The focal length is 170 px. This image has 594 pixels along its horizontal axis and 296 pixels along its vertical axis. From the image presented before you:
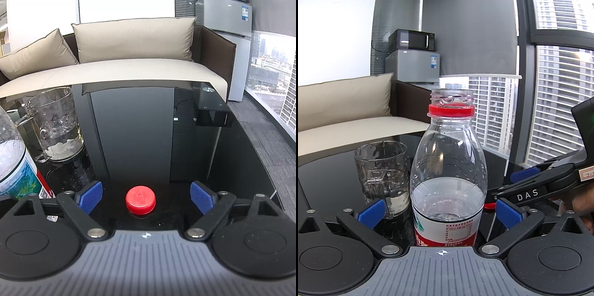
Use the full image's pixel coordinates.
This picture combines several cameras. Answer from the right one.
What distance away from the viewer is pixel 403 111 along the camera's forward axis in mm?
1471

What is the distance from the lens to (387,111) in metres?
1.420

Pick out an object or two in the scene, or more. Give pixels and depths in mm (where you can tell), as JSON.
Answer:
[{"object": "uncapped clear plastic bottle", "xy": [449, 173]}, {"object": "small fridge", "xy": [413, 65], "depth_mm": 1625}, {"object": "glass mug", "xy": [380, 178]}]

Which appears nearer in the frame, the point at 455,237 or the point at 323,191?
the point at 455,237

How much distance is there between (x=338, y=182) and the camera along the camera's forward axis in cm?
33.4

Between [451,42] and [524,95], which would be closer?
[524,95]

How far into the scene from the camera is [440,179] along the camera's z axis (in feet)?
0.404

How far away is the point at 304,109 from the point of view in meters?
0.949

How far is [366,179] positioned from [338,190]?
0.158 metres

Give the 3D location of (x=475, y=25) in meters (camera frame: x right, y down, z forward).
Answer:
(0.282, -1.171, 1.295)

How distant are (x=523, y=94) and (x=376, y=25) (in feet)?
6.558

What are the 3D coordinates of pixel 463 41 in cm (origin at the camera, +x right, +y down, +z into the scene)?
(18.2, -107.1, 146.3)

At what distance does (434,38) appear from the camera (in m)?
1.735

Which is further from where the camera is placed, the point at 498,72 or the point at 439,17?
the point at 439,17

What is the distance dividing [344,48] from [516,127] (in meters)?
1.757

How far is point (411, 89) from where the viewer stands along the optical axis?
129.8 centimetres

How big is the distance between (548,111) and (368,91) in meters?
1.459

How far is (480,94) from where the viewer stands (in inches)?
60.66
